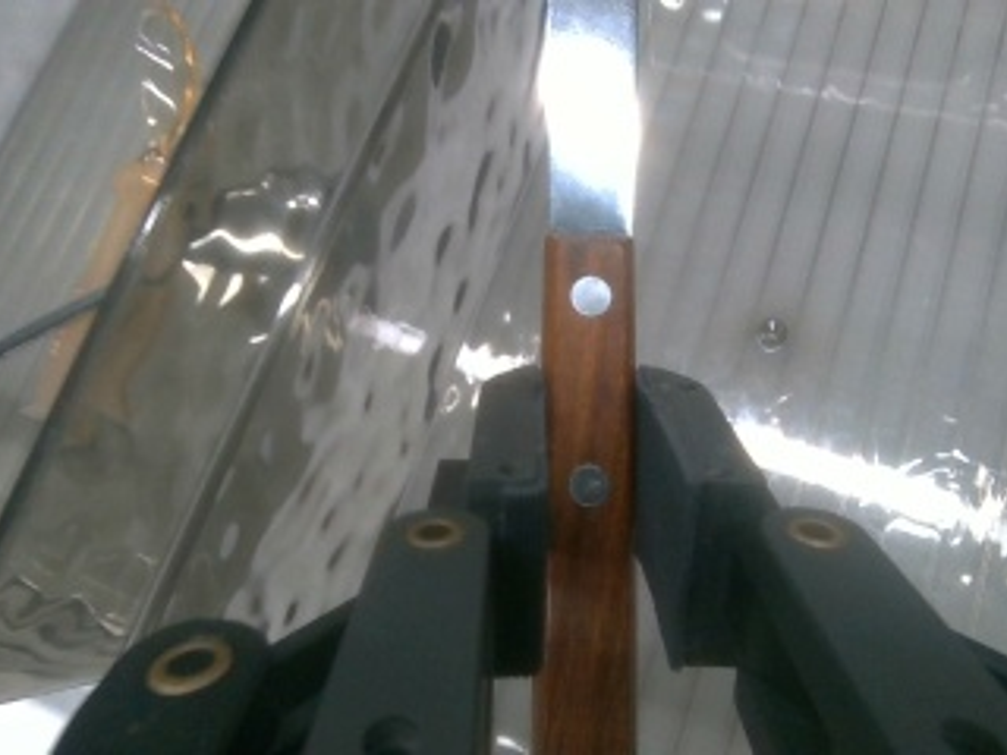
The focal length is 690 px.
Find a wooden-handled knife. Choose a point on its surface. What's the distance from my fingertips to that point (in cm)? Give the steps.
Where the fingertips would meet: pixel (582, 418), depth ≈ 11.2 cm
Wooden-handled knife: pixel (586, 70), depth ≈ 8.8 cm
Ahead = object depth - fingertip depth = 8.8 - 11.2 = -2.4 cm
Right of the fingertips ≈ -0.1 cm
Down from the fingertips ≈ -4.6 cm
Straight-line distance = sqrt(ahead^2 + right^2 + down^2) = sqrt((-2.4)^2 + (-0.1)^2 + (-4.6)^2) = 5.2 cm
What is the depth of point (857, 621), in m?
0.06
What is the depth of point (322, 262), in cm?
11.2
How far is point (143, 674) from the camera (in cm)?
5.4
